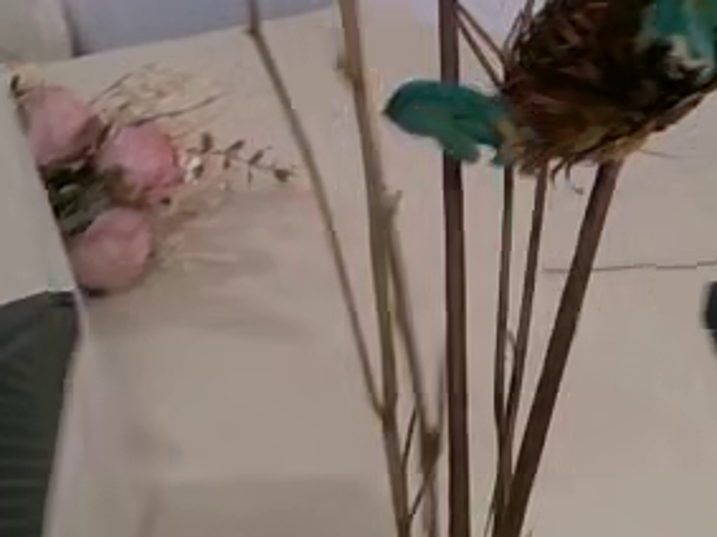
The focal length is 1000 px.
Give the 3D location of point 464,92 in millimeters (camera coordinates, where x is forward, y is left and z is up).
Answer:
(115, -12, 20)

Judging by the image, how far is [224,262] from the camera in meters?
0.450

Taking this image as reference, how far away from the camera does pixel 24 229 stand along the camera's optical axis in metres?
0.219

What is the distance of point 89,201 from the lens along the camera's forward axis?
389 millimetres

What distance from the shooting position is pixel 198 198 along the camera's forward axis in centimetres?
50.5

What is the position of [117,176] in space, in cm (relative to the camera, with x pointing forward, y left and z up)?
(39.3, 9.6, 3.7)

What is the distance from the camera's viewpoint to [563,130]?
0.111 m

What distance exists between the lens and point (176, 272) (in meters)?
0.440

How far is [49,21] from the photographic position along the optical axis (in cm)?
119.1

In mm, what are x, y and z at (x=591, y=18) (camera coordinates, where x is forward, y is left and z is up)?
(107, -25, 27)

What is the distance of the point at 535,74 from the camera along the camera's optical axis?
0.364 ft

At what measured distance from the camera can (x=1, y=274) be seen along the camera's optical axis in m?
0.211
